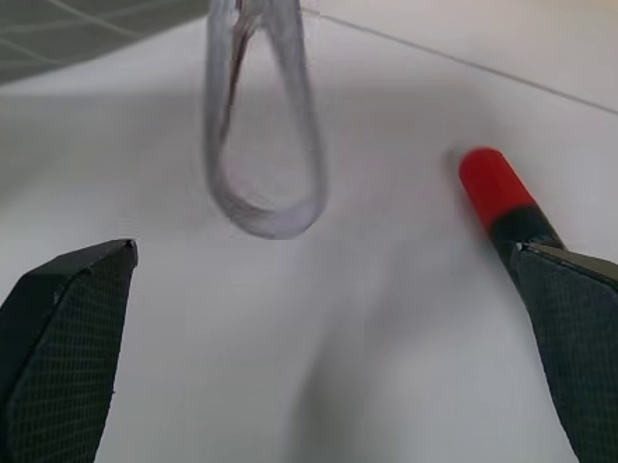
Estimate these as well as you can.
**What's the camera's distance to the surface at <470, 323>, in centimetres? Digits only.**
17.3

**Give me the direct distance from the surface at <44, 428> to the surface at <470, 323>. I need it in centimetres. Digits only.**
13.7

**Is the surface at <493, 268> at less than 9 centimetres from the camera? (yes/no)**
No

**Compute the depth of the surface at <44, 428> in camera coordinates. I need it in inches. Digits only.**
2.4

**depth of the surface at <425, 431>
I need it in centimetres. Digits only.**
15.1

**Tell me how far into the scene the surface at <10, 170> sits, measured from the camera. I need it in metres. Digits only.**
0.206

